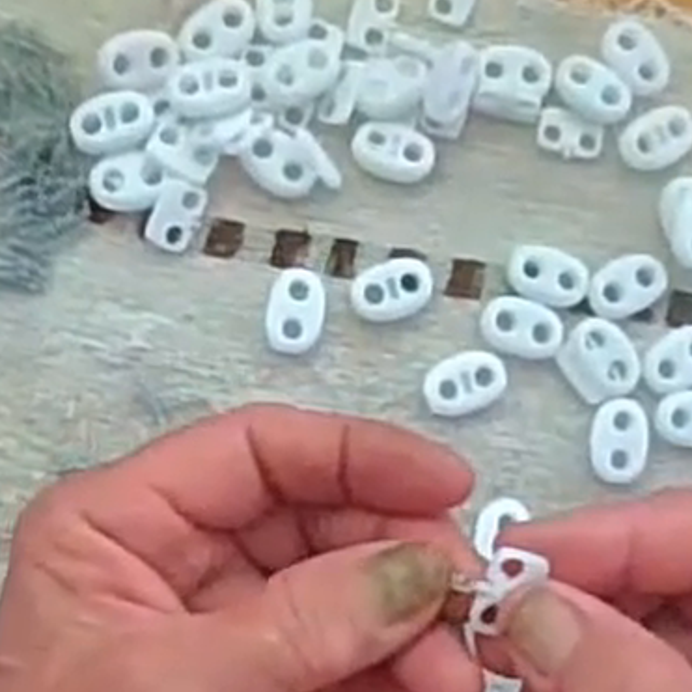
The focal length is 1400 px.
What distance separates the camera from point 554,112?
38.3cm

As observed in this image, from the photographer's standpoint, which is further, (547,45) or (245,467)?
(547,45)

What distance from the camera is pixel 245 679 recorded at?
0.853ft

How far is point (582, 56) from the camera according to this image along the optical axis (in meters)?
0.383

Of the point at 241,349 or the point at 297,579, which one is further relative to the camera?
the point at 241,349

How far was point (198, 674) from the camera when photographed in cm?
25.9

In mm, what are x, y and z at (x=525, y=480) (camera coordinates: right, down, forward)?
(48, 36, 378)

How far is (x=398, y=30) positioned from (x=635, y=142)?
0.238ft

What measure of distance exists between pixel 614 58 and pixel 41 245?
164 millimetres

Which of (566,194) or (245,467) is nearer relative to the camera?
(245,467)

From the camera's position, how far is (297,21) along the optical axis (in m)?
0.374

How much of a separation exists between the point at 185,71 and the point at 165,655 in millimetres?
167

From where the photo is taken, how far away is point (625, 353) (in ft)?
1.241

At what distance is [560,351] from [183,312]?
0.102 m

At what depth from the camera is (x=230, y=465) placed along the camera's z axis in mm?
287

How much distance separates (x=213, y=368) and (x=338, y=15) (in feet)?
0.336

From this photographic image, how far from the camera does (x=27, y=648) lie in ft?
0.890

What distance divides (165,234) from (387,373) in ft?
0.230

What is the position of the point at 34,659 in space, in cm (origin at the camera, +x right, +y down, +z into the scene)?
(-5.9, 5.9, 26.9)

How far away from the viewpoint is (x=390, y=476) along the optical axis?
0.284 metres

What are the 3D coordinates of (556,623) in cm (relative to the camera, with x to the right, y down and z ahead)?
(4.0, 5.2, 26.6)
